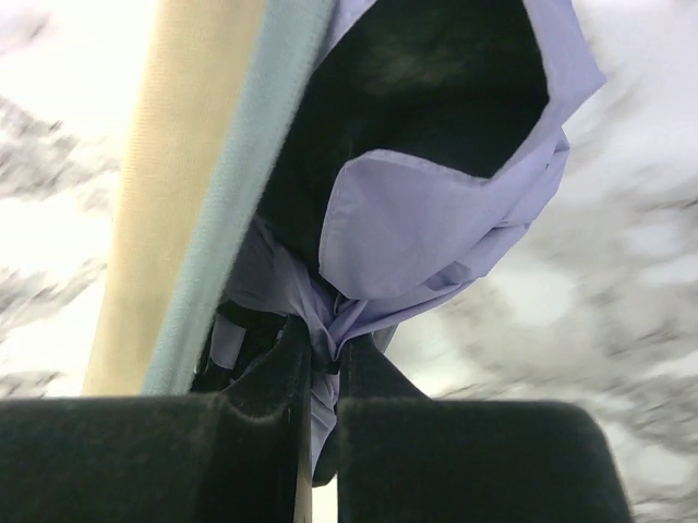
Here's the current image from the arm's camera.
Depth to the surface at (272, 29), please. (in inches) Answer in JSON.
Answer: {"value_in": 3.0}
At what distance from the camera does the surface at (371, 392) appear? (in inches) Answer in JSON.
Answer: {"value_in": 3.1}
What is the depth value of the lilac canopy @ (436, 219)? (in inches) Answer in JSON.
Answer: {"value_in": 3.9}
